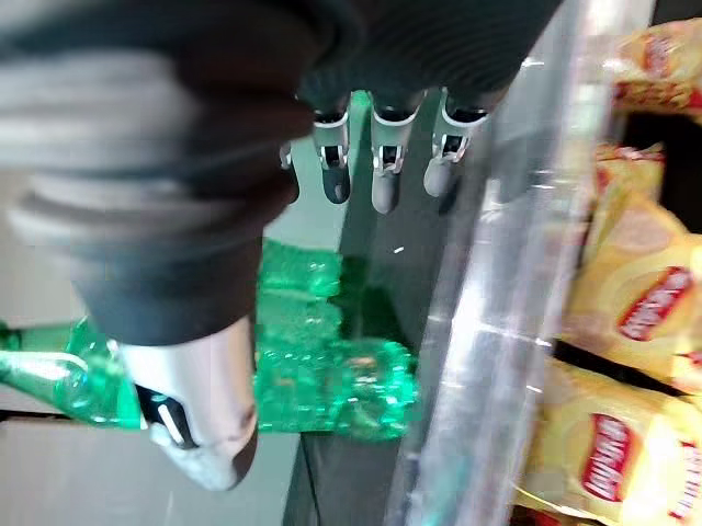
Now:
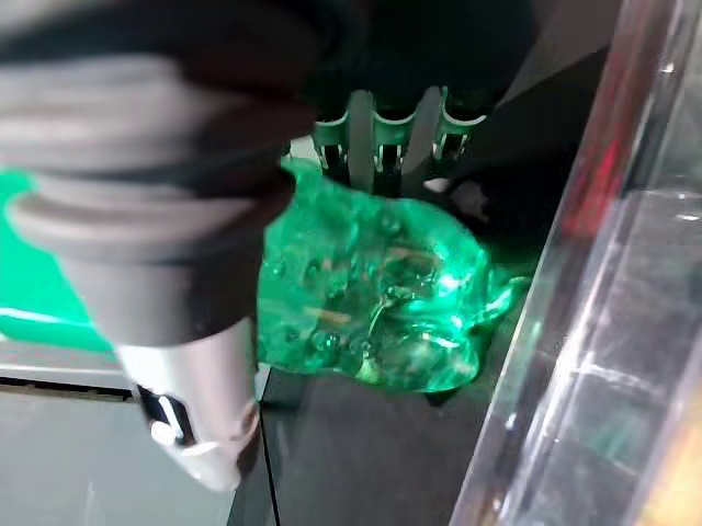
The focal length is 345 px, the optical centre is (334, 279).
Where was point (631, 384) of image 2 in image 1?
[449, 449]
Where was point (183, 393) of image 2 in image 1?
on the gripper
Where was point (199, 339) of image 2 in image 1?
on the gripper
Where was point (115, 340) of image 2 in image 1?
on the gripper
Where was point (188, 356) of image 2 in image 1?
on the gripper
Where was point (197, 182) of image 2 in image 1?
on the gripper
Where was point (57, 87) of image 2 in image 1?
on the gripper
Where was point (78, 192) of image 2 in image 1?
on the gripper
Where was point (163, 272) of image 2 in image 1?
on the gripper
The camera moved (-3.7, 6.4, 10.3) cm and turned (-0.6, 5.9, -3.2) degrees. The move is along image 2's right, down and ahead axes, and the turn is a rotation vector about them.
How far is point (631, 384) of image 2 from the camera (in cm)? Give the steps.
Same point in image 1: (449, 449)
Lens distortion: small
Corrected for the turn = (449, 449) rotated by (0.6, -5.9, 3.2) degrees = (401, 445)
Parallax in x = 401 - 631 = -230 px
Pixels from centre = 401 - 334 = 67 px
Depth = (focal length * move right - pixels from centre * move ahead) / parallax = (345 * (-3.7) - 67 * 10.3) / (-230) = (-1276.5 - 690.1) / (-230) = -1966.6 / (-230) = 8.6 cm
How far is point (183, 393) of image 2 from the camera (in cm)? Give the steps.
Same point in image 1: it moves with the camera, so can't triangulate
Estimated depth ≈ 6.9 cm
